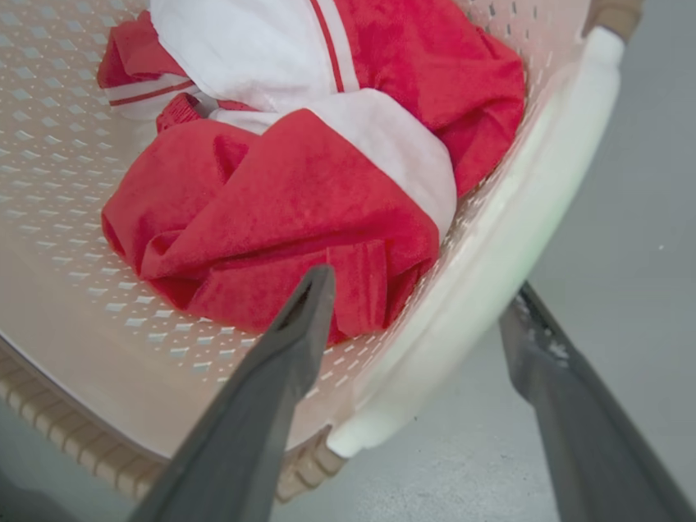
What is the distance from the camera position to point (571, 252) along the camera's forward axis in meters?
0.244

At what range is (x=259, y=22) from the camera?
0.781 ft

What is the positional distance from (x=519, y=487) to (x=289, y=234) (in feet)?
0.744

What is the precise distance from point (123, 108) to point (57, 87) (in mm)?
40

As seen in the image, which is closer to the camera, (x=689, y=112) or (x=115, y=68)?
(x=689, y=112)

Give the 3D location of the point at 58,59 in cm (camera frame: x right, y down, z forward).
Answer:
(-19.1, -13.4, 28.5)

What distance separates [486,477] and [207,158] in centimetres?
27.0

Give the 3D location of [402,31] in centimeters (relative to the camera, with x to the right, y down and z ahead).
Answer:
(3.0, -12.7, 21.8)

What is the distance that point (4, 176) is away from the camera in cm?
26.0

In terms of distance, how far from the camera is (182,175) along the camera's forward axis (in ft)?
0.785

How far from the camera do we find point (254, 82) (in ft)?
0.810

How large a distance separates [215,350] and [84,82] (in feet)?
0.730

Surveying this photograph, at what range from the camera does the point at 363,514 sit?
11.64 inches

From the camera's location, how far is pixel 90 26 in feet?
0.948

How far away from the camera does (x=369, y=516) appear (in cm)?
29.4

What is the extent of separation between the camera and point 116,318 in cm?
21.6

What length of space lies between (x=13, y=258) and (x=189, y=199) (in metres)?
0.088

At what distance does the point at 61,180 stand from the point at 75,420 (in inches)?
7.83

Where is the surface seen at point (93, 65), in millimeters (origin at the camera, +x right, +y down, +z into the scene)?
(-178, -137, 300)
